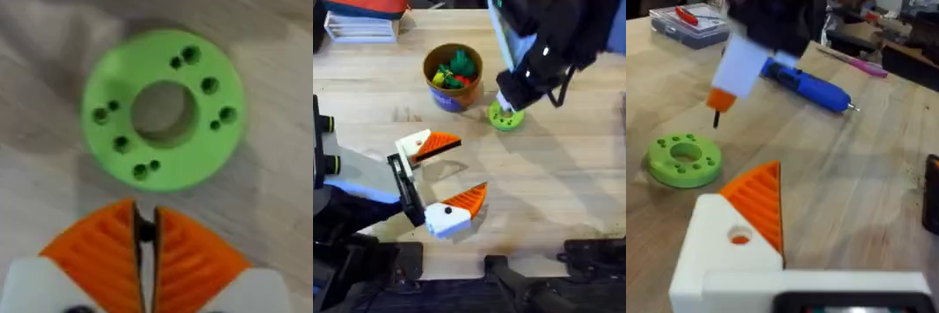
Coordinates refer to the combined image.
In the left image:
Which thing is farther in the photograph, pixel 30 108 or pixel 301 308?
pixel 301 308

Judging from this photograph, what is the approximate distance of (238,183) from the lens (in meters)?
0.310

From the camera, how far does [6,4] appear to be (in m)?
0.264

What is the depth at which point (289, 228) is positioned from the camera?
1.060ft

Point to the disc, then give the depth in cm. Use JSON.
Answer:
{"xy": [161, 108], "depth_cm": 28.7}

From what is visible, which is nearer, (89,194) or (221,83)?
(221,83)

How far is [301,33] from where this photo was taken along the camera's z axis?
0.941ft

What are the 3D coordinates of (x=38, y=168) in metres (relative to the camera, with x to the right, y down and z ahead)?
(-0.070, 0.007, 0.293)

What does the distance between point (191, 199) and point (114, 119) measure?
77mm

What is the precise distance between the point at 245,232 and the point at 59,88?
0.486ft

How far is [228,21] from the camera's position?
28.0cm

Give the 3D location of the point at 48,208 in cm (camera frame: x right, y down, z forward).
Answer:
(-6.7, 3.2, 30.1)

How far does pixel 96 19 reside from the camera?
10.71 inches

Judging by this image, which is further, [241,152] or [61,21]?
[241,152]

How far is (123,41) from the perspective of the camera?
0.908 feet

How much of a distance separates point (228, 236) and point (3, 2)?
193 mm

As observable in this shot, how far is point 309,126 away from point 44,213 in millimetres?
170

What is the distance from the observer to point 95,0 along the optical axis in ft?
0.882
